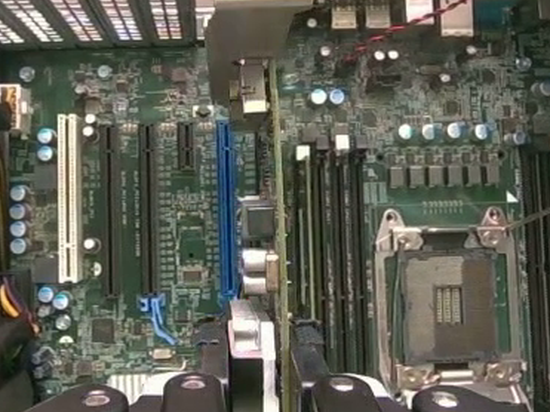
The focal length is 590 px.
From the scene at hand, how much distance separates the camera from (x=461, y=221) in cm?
32.1

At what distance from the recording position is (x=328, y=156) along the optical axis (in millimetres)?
307

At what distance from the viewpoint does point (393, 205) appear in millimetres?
317

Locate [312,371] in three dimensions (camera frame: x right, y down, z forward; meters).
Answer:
(0.008, 0.035, 0.128)

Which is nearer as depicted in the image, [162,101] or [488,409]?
[488,409]

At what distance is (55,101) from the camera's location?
0.977 ft

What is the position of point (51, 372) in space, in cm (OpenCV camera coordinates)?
(-11.5, 8.6, 29.6)

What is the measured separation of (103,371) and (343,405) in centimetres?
22.3

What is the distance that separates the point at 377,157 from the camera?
0.317 meters

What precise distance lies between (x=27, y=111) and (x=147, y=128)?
62 mm

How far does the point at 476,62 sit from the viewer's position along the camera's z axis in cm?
32.4

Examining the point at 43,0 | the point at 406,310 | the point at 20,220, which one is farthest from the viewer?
the point at 406,310

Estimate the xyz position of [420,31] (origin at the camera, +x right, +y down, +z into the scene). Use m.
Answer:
(0.075, -0.091, 0.305)

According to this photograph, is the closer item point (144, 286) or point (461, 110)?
point (144, 286)

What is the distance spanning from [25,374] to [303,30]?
222mm

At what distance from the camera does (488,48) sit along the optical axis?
32.5 centimetres

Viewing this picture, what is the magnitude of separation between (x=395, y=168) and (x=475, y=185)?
4.5cm

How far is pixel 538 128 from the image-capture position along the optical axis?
32.5cm

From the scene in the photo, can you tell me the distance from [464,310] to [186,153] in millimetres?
167

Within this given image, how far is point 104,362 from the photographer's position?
29.9 centimetres

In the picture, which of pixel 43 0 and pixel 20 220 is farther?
pixel 20 220

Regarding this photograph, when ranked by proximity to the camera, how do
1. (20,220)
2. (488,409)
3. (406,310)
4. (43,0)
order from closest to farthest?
(488,409) < (43,0) < (20,220) < (406,310)
